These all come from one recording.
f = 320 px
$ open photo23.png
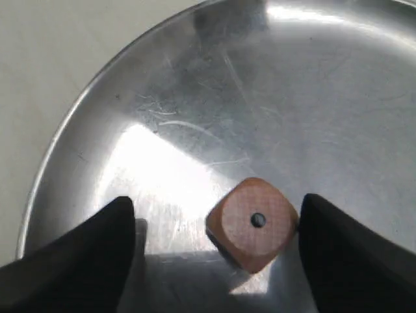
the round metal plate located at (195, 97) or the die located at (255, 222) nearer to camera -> the die
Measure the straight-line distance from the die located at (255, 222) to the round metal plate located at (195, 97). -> 2.6 inches
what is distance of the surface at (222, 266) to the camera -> 5.0 inches
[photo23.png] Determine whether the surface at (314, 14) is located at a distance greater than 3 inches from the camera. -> yes
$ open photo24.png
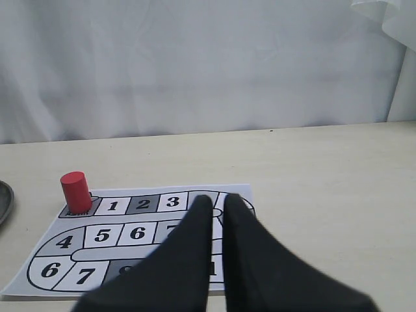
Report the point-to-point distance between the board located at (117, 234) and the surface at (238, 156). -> 11.1 inches
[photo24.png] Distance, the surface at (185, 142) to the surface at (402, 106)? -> 19.2 inches
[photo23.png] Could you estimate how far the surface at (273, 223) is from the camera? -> 4.5 inches
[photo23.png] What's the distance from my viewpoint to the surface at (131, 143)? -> 5.7 inches
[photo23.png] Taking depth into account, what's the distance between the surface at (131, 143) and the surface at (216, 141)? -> 1.5 inches
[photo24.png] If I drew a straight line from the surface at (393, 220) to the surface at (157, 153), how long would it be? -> 16.7 inches
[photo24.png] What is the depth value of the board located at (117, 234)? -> 17.3 inches
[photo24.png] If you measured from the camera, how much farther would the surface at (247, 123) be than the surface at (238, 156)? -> 4.0 inches
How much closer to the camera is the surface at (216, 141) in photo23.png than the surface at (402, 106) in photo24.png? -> 22.6 inches
